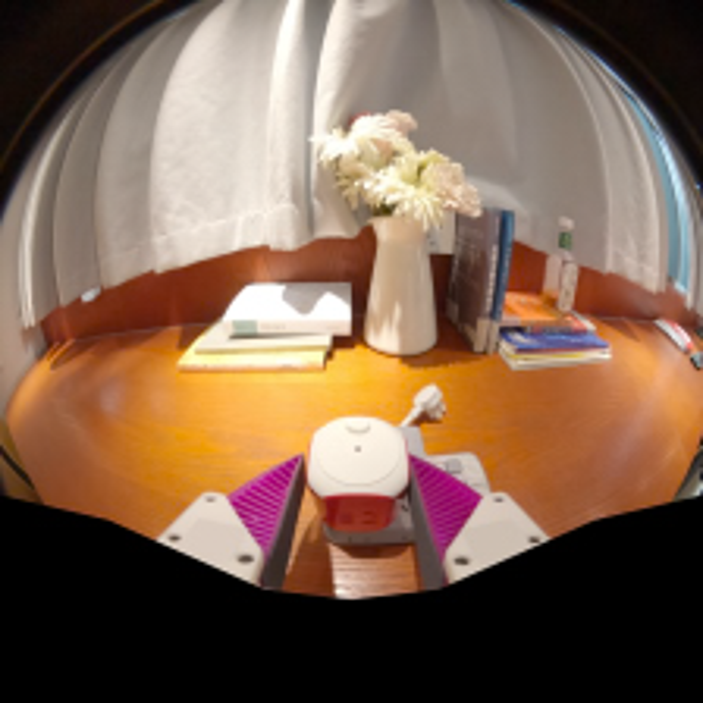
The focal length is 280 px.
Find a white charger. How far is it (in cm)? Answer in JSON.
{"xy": [359, 450], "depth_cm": 14.9}
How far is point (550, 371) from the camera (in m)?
0.37
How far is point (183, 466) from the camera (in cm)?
25.5
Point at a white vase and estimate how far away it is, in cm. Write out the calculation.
Pixel: (400, 290)
Edges: (371, 285), (431, 285)
Span in the image = 431 - 371 = 60 px
True span ≈ 9.3 cm
Distance from the camera = focal length × true span / span in the image = 280 × 9.3 / 60 = 43.4 cm
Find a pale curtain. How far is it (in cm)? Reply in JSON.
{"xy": [189, 158], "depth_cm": 31.9}
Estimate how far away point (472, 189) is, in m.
0.29
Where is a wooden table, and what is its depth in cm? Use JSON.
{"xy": [158, 425], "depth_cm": 31.0}
